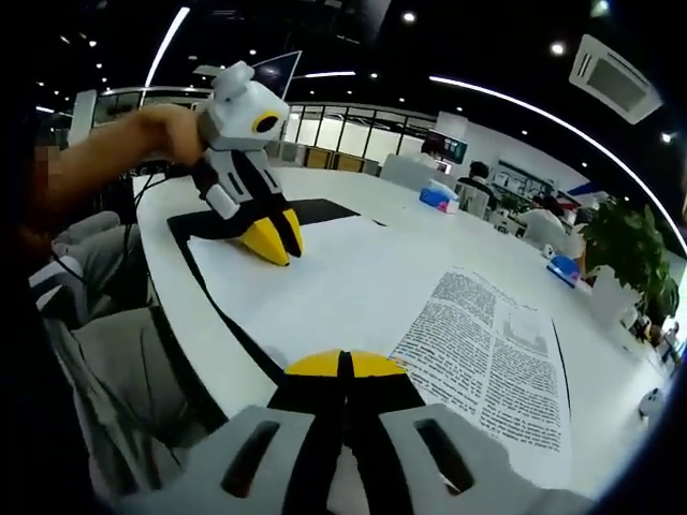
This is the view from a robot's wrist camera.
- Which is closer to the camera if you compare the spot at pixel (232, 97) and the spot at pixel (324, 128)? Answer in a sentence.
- The nearer one is the spot at pixel (232, 97).
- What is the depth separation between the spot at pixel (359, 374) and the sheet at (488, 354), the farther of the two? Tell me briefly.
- Around 60 millimetres deeper.
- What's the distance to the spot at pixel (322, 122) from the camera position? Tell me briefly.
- Approximately 5332 millimetres.
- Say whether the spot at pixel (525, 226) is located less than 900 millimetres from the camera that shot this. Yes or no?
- No.
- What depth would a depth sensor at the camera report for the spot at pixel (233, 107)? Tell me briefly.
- 148 millimetres from the camera.
